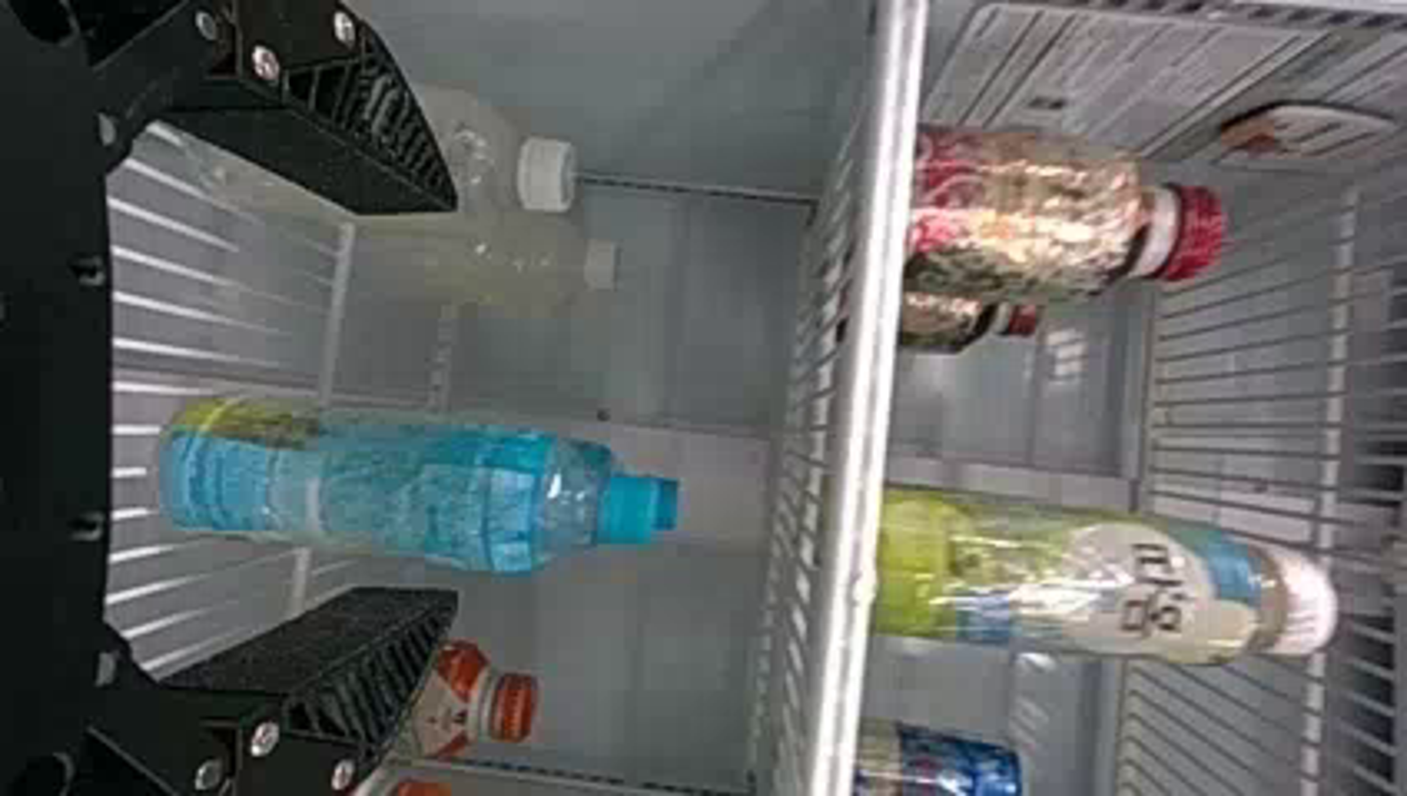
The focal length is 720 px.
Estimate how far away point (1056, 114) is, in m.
0.383
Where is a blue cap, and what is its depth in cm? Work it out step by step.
Pixel: (642, 499)
Edge pixels: (637, 479), (637, 542)
Span in the image = 542 - 479 = 63 px
Actual span: about 2.7 cm
Distance = focal length * actual span / span in the image = 720 * 2.7 / 63 = 30.9 cm
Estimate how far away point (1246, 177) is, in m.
0.424
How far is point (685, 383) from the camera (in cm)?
59.1
